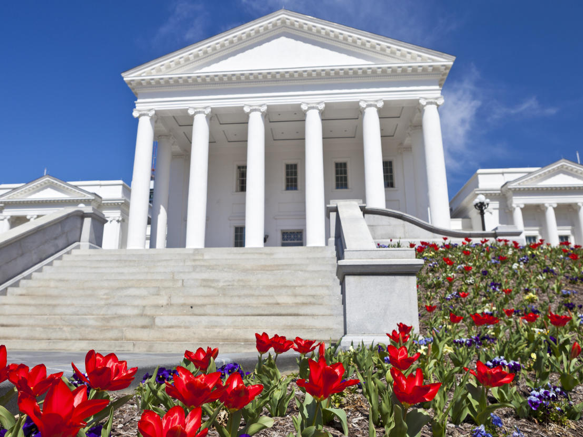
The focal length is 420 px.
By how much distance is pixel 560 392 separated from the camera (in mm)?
3447

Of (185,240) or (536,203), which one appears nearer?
(185,240)

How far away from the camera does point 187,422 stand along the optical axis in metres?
1.58

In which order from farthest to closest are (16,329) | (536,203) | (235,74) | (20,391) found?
(536,203) → (235,74) → (16,329) → (20,391)

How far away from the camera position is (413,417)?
7.88 ft

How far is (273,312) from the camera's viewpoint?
8.27 metres

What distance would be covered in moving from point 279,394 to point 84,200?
4512cm

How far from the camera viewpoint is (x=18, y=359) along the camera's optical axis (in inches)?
201

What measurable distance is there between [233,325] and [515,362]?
5020mm

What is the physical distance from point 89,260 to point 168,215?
17.3m

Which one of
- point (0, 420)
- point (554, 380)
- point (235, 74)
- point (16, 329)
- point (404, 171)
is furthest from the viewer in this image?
point (404, 171)

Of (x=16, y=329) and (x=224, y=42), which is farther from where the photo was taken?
(x=224, y=42)

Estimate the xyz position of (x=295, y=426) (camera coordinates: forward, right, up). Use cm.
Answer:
(241, 2, -118)

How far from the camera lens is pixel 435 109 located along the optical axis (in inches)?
910

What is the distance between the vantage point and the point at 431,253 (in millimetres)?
12353

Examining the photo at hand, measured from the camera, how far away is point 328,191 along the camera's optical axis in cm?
3080

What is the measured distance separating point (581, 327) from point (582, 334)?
118 centimetres

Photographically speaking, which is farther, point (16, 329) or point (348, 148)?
point (348, 148)

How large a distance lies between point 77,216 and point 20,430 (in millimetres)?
12682

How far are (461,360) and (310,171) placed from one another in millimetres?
18400

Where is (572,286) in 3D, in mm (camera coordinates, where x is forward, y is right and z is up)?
(10336, 6670, -1615)

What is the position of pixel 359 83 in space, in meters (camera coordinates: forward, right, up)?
(24.01, 3.80, 7.59)

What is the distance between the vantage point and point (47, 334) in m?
7.74
